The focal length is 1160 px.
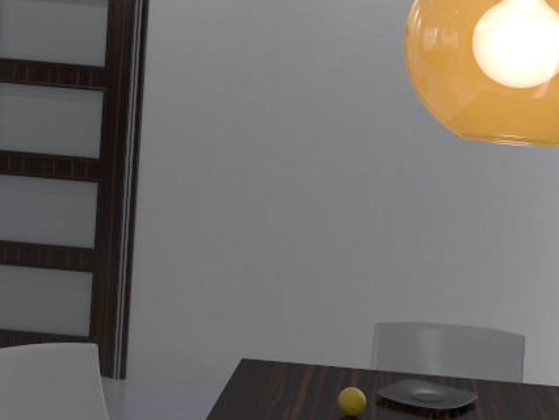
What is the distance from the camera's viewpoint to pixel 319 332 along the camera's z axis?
5.78 meters

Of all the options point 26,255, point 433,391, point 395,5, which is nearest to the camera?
point 433,391

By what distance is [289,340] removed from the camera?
580cm

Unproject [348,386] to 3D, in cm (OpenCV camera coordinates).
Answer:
(18, 47, 310)

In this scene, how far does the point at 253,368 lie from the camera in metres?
3.23

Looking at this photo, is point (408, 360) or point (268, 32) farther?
point (268, 32)

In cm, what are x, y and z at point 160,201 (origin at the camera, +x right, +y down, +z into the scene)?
(-58, -4, 579)

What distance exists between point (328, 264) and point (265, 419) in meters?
2.99

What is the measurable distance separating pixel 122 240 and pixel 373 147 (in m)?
1.32

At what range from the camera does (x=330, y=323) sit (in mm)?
5764

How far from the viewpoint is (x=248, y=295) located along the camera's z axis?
5.79 m

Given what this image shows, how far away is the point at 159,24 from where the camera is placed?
5.69 metres

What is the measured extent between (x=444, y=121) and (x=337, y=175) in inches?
156

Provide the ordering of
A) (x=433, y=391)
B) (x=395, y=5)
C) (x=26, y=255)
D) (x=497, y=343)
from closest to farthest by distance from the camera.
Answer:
(x=433, y=391) → (x=497, y=343) → (x=395, y=5) → (x=26, y=255)

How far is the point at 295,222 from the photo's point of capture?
5.73 m

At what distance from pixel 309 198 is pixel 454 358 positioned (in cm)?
198

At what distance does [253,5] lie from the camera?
18.5ft

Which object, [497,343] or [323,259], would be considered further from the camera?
[323,259]

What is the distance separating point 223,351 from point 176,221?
27.1 inches

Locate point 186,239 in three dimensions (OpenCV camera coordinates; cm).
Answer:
(-45, 15, 580)

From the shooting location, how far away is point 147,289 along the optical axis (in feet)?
19.2

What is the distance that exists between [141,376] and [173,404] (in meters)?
0.43

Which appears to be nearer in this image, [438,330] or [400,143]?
[438,330]
